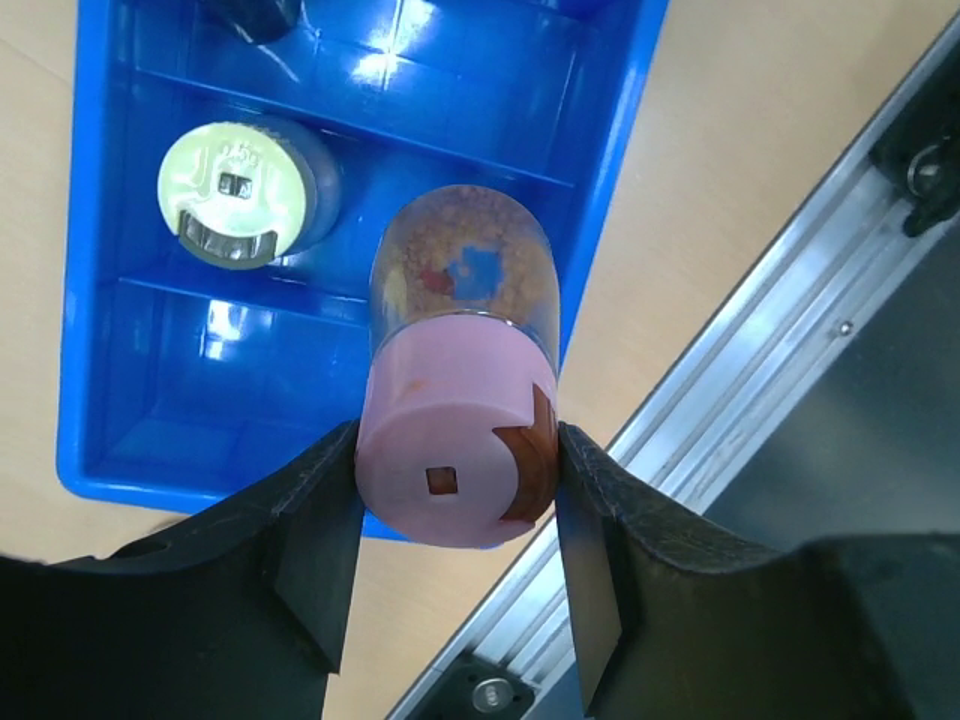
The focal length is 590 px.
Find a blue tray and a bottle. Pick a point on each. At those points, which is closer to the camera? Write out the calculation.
Blue tray: at (204, 374), depth ≈ 31.4 cm
Bottle: at (458, 423), depth ≈ 12.1 cm
Comparison: 12.1 < 31.4
Closer to the camera: bottle
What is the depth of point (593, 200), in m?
0.236
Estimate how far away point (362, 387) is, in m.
0.332
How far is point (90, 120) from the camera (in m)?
0.200
